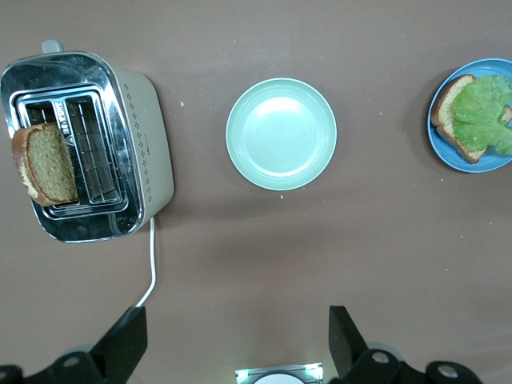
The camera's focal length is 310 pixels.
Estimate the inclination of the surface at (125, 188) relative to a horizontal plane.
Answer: 9°
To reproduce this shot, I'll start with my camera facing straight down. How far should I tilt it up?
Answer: 12°
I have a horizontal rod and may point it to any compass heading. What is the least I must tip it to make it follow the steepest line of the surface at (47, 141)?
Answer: 76°
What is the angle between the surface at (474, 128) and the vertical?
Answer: 68°
